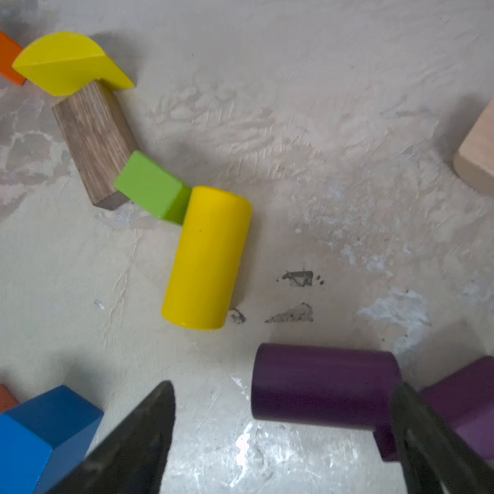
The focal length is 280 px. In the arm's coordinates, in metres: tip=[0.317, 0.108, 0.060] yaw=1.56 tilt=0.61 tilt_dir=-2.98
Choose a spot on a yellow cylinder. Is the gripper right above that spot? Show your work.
Yellow cylinder: pixel (199, 294)
Where the gripper would land: (291, 383)
Error right in the image ≈ -0.041 m
Error up in the image ≈ 0.034 m
Image right, in the arm's axes = (cos(yaw), sin(yaw)) = (cos(1.56), sin(1.56)) = (0.011, 1.000)
Image up, in the arm's axes = (-sin(yaw), cos(yaw)) = (-1.000, 0.011)
Move = error right · image right + error up · image up = -0.041 · (0.011, 1.000) + 0.034 · (-1.000, 0.011) = (-0.034, -0.041) m
New position = tip + move = (0.317, 0.108) + (-0.034, -0.041) = (0.283, 0.067) m
Distance to move = √((-0.034)² + (-0.041)²) = 0.053 m
Lined up (within 0.02 m)? 0.053 ≥ 0.02, so no
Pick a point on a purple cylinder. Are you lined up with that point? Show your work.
Purple cylinder: pixel (314, 385)
Where the gripper would land: (291, 383)
Error right in the image ≈ 0.009 m
Error up in the image ≈ -0.001 m
Image right, in the arm's axes = (cos(yaw), sin(yaw)) = (cos(1.56), sin(1.56)) = (0.011, 1.000)
Image up, in the arm's axes = (-sin(yaw), cos(yaw)) = (-1.000, 0.011)
Move = error right · image right + error up · image up = 0.009 · (0.011, 1.000) + (-0.001) · (-1.000, 0.011) = (0.001, 0.009) m
New position = tip + move = (0.317, 0.108) + (0.001, 0.009) = (0.318, 0.117) m
Distance to move = √(0.001² + 0.009²) = 0.009 m
Lined up (within 0.02 m)? 0.009 < 0.02, so yes
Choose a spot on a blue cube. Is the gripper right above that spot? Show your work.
Blue cube: pixel (42, 434)
Where the gripper would land: (291, 383)
Error right in the image ≈ -0.112 m
Error up in the image ≈ -0.026 m
Image right, in the arm's axes = (cos(yaw), sin(yaw)) = (cos(1.56), sin(1.56)) = (0.011, 1.000)
Image up, in the arm's axes = (-sin(yaw), cos(yaw)) = (-1.000, 0.011)
Move = error right · image right + error up · image up = -0.112 · (0.011, 1.000) + (-0.026) · (-1.000, 0.011) = (0.025, -0.112) m
New position = tip + move = (0.317, 0.108) + (0.025, -0.112) = (0.342, -0.004) m
Distance to move = √(0.025² + (-0.112)²) = 0.115 m
Lined up (within 0.02 m)? 0.115 ≥ 0.02, so no
